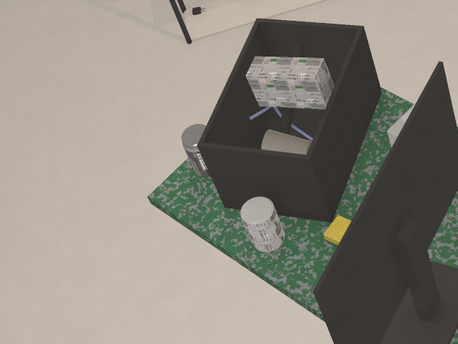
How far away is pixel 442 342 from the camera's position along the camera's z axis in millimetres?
2620

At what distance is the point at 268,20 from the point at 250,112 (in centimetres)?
21.4

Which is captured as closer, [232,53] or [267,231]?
[267,231]

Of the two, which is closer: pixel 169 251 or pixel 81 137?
pixel 169 251

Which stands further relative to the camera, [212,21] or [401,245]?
[212,21]

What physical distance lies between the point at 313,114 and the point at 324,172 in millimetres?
318

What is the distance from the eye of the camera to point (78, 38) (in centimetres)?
475.8

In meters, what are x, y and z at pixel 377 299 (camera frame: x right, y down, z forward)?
(0.275, 0.235, 2.467)

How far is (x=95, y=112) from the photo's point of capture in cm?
449.3

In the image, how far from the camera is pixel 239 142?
3.01 metres

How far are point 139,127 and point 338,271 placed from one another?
7.163 ft

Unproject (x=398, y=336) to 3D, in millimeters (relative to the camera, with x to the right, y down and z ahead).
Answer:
(339, 328, 2656)

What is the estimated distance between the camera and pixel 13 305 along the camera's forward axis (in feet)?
13.32

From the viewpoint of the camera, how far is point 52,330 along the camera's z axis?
3958 mm

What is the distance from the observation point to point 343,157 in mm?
2913

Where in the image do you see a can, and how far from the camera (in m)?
(262, 223), 2.812 m

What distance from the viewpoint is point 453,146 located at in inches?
103.42

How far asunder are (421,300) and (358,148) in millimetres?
500
